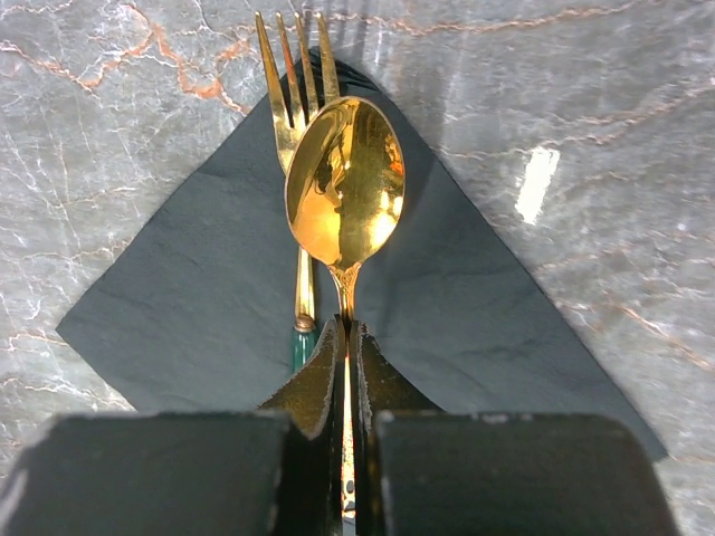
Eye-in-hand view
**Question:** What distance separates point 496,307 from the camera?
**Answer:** 15.8 centimeters

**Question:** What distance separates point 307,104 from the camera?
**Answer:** 13.8 centimeters

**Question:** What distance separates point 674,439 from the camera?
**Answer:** 16.5 centimeters

